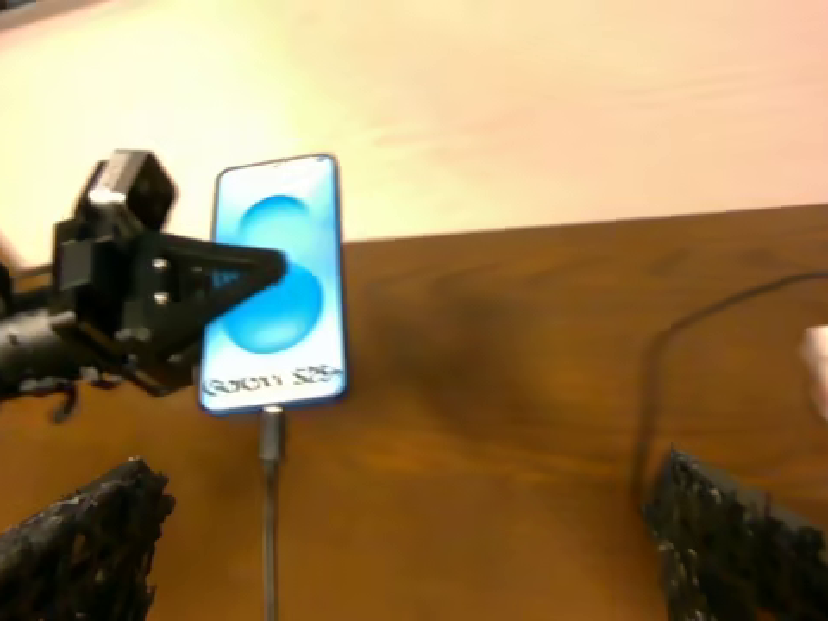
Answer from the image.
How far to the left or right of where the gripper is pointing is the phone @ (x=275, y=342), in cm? 5.9 cm to the left
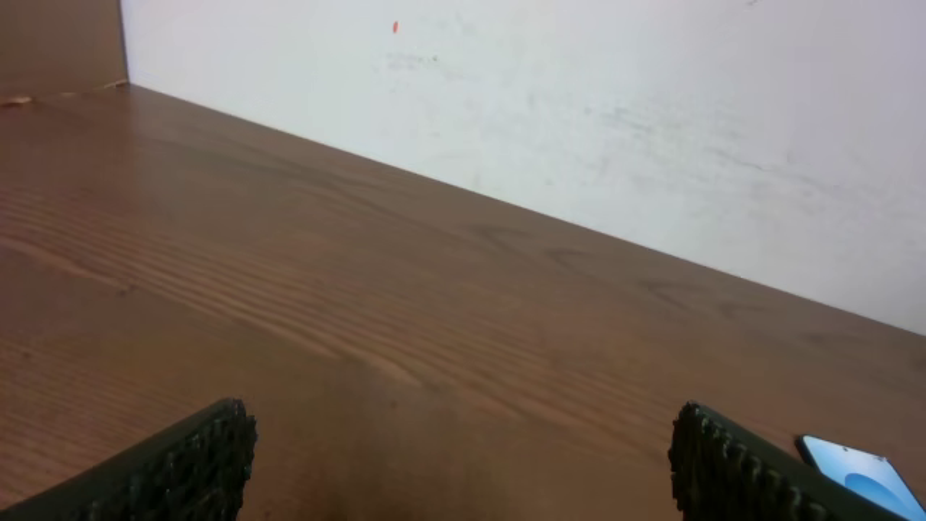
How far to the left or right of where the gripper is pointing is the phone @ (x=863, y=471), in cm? 30.1 cm to the right
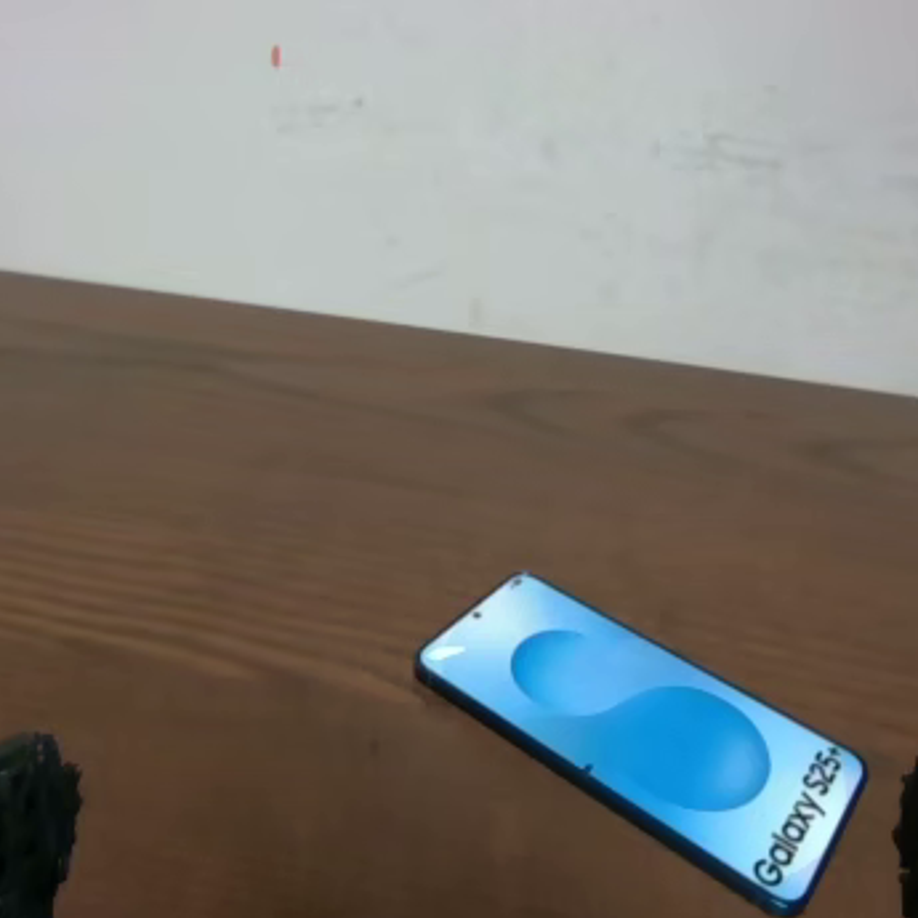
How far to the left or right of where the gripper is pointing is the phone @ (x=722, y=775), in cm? 7.8 cm to the right
